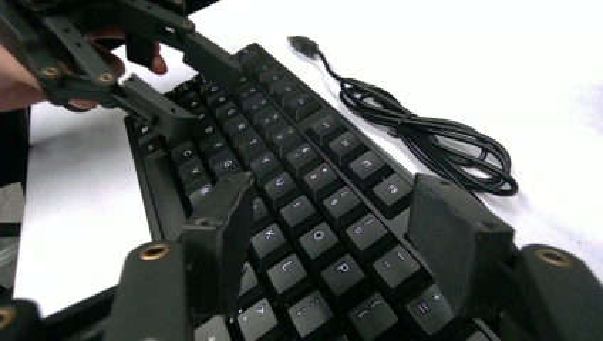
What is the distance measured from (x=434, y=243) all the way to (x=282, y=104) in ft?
0.472

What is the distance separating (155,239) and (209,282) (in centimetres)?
11.8

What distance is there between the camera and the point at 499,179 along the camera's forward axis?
151 millimetres

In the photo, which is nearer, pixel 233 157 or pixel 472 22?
pixel 233 157

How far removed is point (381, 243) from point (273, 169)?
0.070 m

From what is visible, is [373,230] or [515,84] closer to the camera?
[373,230]

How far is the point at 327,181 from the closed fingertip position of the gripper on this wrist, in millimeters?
41

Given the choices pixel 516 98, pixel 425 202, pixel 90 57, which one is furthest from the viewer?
pixel 516 98

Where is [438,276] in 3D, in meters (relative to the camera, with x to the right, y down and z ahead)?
(0.038, 0.029, 0.084)

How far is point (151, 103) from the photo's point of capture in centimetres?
16.5

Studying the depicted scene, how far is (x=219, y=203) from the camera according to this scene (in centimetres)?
7.6

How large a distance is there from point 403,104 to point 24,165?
0.326 metres

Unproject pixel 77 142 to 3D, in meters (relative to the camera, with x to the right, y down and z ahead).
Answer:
(-0.197, -0.024, 0.270)

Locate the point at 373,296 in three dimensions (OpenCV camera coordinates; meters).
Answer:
(0.027, 0.047, 0.116)

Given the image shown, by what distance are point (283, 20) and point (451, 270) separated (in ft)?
1.014

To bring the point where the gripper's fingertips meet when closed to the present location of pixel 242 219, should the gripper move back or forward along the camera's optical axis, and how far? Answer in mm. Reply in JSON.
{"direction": "back", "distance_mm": 32}

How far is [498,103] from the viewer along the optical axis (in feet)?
0.612

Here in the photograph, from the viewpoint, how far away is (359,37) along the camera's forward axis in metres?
0.268

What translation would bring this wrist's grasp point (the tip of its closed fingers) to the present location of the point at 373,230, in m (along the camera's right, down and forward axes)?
(0.022, 0.019, 0.019)

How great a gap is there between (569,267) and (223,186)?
8.0 centimetres

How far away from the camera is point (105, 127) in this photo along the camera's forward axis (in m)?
0.275

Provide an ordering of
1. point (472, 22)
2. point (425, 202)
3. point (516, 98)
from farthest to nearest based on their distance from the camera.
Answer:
point (472, 22)
point (516, 98)
point (425, 202)

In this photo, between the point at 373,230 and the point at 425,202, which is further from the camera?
the point at 373,230

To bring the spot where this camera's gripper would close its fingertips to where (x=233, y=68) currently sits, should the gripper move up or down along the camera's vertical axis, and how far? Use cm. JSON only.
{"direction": "up", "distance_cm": 7.3}

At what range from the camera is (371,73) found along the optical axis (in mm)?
234

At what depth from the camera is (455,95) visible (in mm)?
199

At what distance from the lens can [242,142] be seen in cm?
19.1
